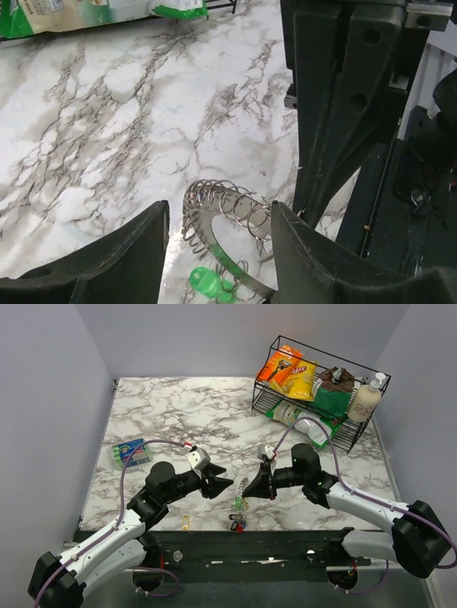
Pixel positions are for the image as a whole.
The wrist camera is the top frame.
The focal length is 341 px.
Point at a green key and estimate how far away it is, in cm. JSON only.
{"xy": [205, 282], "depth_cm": 31.9}
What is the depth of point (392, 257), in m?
0.385
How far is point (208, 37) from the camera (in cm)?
54.2
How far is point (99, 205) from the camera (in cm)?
34.5
